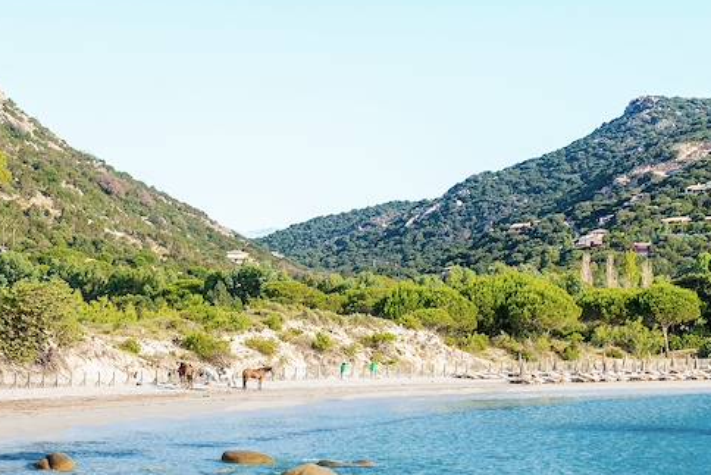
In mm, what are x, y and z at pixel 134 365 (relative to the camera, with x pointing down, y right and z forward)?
(6906, -11944, 55918)

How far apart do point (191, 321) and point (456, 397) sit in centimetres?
1773

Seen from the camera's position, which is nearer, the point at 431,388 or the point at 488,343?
the point at 431,388

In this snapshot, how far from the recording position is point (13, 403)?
1637 inches

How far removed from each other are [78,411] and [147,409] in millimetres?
3715

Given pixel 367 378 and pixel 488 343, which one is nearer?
pixel 367 378

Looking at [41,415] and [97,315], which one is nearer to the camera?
[41,415]

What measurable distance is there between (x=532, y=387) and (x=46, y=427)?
34975 mm

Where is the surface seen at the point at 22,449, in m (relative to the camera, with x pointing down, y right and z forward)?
(6.48, -10.19, 31.54)

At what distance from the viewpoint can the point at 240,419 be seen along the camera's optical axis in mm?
42668

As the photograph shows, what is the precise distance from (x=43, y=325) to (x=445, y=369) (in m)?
30.7

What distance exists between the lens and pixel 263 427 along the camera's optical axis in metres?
40.4

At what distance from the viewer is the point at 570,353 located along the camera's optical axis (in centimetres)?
7899

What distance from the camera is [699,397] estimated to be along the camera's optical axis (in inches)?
2408

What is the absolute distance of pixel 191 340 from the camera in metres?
61.1

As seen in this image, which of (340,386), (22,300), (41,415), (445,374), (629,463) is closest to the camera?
(629,463)

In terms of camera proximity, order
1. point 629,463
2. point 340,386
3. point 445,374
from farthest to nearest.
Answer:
point 445,374
point 340,386
point 629,463

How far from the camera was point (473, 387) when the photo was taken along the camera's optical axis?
62.2m

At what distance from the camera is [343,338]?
2775 inches

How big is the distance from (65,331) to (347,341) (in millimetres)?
23829

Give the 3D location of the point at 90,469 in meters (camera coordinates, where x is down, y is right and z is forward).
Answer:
(6.34, -7.24, 28.16)

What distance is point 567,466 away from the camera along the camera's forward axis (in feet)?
105

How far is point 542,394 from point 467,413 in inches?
506
